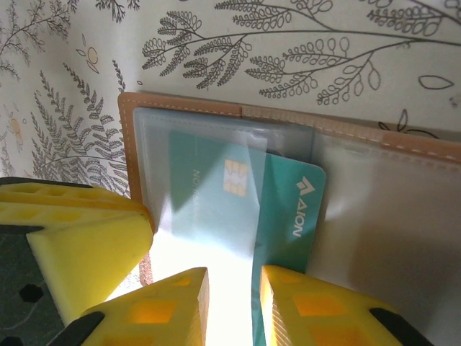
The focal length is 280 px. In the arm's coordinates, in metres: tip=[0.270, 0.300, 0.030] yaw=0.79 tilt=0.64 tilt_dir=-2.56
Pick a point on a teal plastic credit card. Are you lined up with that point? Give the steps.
Teal plastic credit card: at (288, 209)
Going straight down, the gripper lands at: (249, 266)
Gap right in the picture ~ 0.014 m
Gap up in the picture ~ 0.026 m
Picture right, in the arm's axes = (cos(yaw), sin(yaw)) = (cos(0.79), sin(0.79)) = (0.704, 0.710)
Picture up, in the arm's axes = (-sin(yaw), cos(yaw)) = (-0.710, 0.704)
Move = gap right * picture right + gap up * picture up = 0.014 * (0.704, 0.710) + 0.026 * (-0.710, 0.704) = (-0.009, 0.028) m
Goal = tip + move = (0.270, 0.300) + (-0.009, 0.028) = (0.261, 0.328) m
Length of the move = sqrt((-0.009)**2 + 0.028**2) = 0.029 m
Lined up (within 0.02 m)? 0.029 >= 0.02, so no
